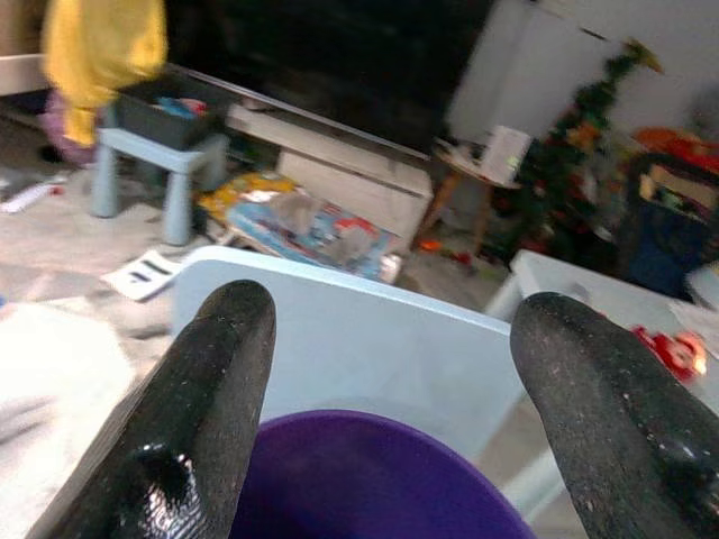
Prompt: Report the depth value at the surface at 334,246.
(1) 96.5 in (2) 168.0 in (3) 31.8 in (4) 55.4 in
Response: (4)

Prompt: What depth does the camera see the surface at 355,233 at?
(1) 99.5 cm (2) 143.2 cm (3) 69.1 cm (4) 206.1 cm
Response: (2)

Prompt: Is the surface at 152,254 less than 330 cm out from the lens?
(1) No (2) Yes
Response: (2)

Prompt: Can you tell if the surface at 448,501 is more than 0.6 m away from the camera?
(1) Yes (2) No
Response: (2)

